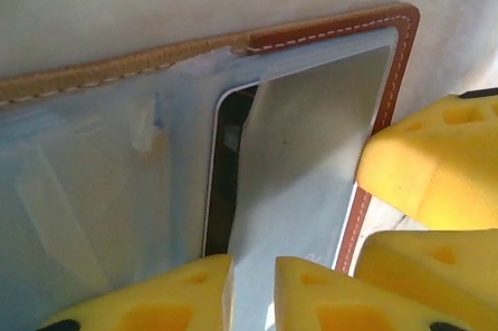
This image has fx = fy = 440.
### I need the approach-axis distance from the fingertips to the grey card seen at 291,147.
0.015 meters

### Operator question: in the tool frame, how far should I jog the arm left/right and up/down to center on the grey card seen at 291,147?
right by 0.008 meters, up by 0.023 meters

